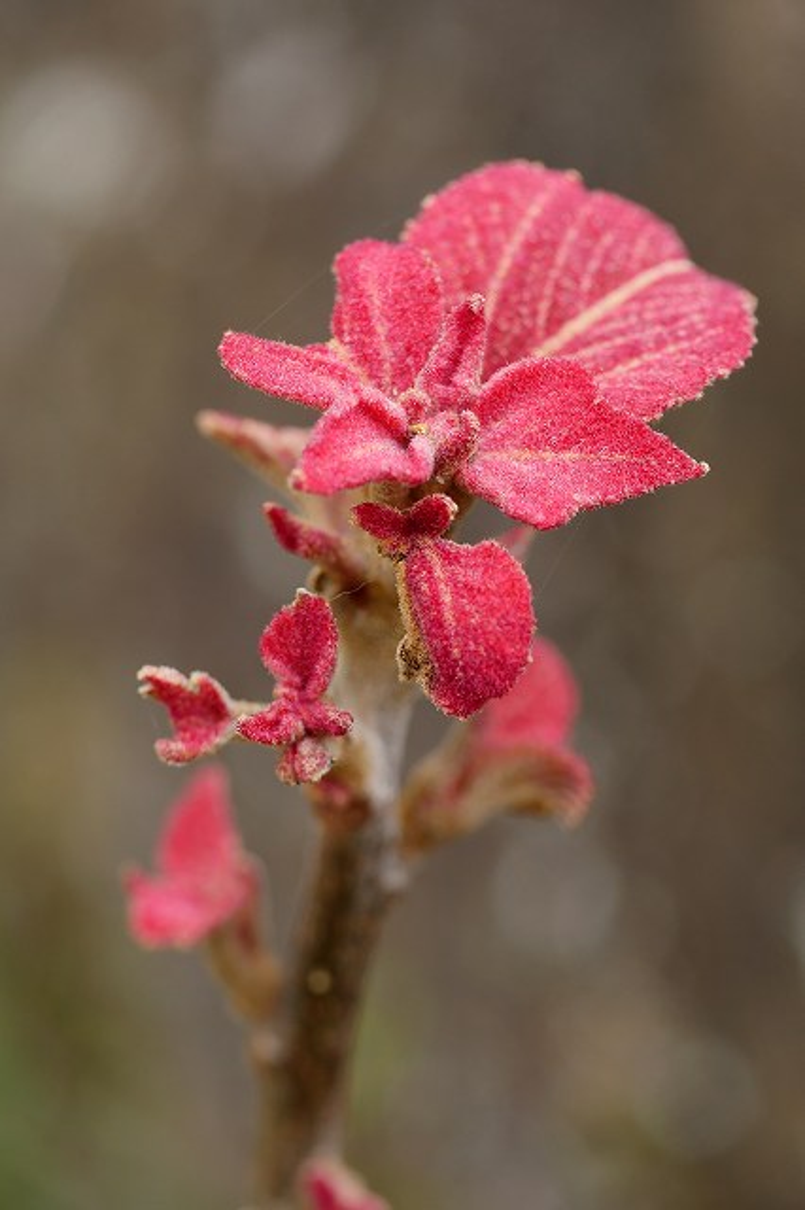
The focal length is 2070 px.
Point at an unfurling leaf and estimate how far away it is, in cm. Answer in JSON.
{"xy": [299, 689], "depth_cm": 16.5}
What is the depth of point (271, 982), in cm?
21.8
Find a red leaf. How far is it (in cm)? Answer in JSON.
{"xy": [584, 282], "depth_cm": 18.2}
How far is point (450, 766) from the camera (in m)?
0.212
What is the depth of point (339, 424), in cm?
15.5
